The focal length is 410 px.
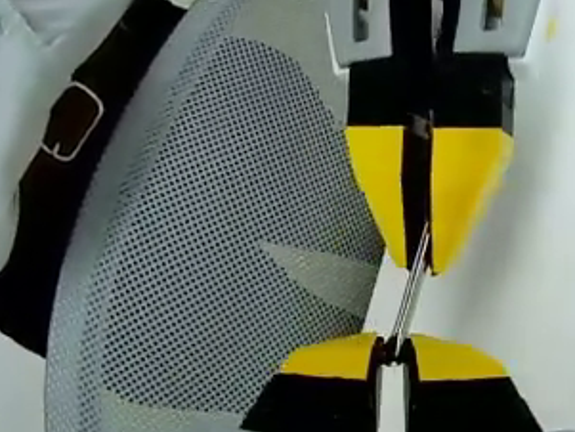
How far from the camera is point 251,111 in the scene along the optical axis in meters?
0.257

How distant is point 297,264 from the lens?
26.5cm

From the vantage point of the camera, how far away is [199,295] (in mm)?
235

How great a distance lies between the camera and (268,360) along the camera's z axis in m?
0.245

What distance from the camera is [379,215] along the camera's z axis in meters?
0.127

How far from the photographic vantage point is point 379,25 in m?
0.120

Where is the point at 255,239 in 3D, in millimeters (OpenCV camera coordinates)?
(-21, 15, 257)

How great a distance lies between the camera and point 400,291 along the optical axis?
0.238 metres

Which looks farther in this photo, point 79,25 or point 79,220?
point 79,220

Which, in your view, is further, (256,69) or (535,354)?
(256,69)

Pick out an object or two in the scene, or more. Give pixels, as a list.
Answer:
- mesh chair [218, 220]

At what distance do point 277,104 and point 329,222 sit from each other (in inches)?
3.46

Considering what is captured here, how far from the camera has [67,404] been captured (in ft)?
0.593

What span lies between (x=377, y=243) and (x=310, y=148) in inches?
3.42

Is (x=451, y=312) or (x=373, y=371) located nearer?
(x=373, y=371)

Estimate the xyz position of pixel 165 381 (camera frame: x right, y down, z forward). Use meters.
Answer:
(-0.074, 0.096, 0.214)

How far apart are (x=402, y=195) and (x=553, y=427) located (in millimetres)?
154

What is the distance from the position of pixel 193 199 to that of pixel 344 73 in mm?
138
